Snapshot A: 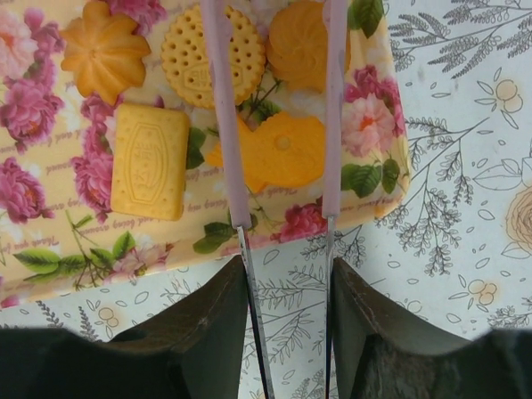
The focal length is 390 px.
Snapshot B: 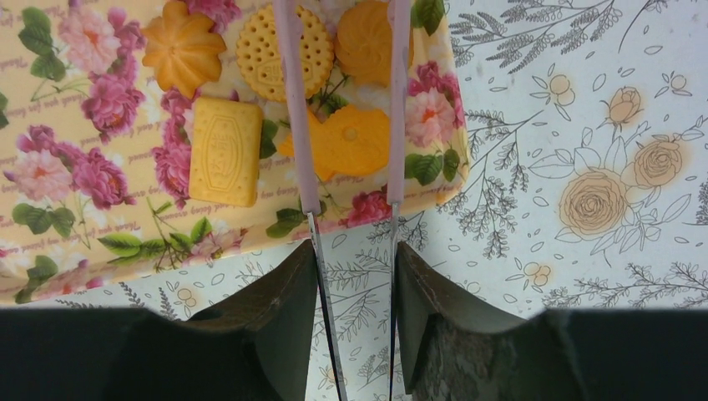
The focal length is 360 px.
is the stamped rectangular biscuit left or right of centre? Left.
